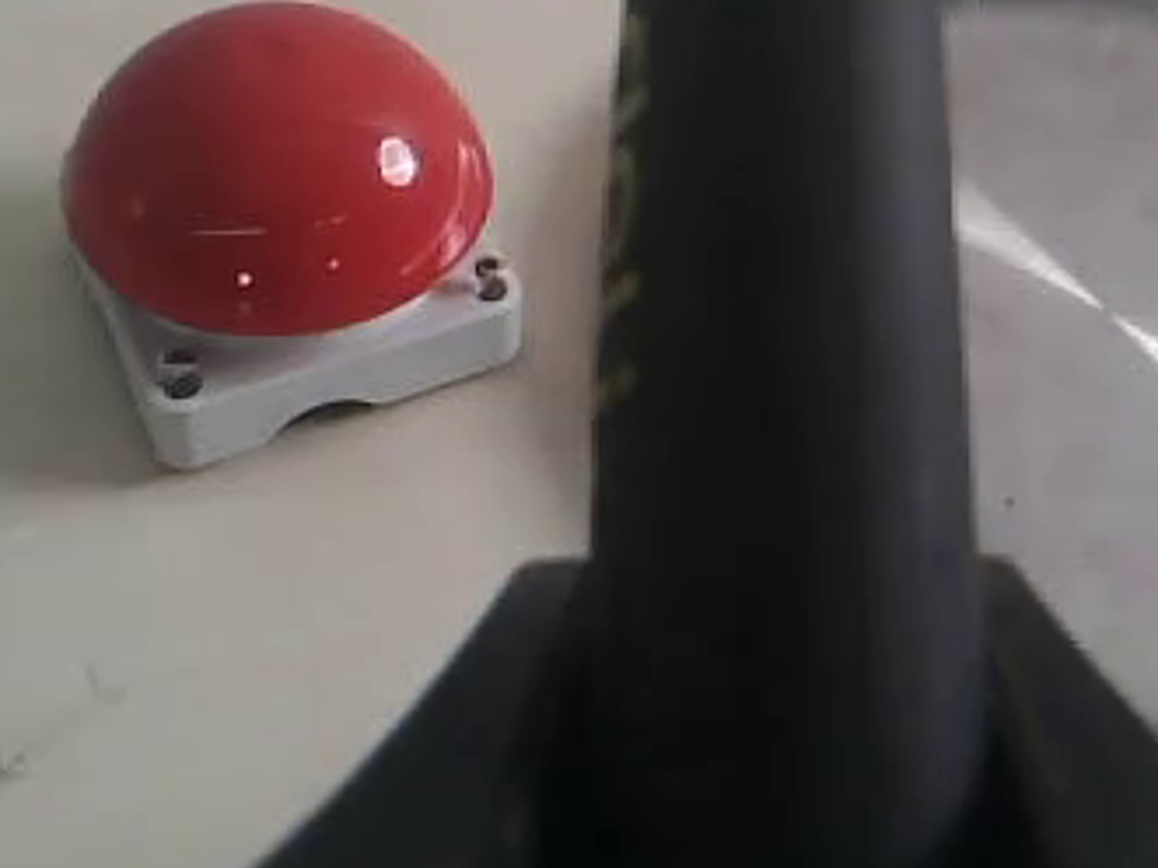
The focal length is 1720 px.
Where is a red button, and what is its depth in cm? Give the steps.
Location: (278, 173)
Endpoints: (68, 169), (488, 169)
Size in pixels = 488 - 68 = 420 px
Actual size ≈ 9.2 cm
Depth = focal length × actual size / size in pixels = 1720 × 9.2 / 420 = 37.7 cm
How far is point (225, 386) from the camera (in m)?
0.38
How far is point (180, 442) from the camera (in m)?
0.38
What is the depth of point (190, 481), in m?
0.39
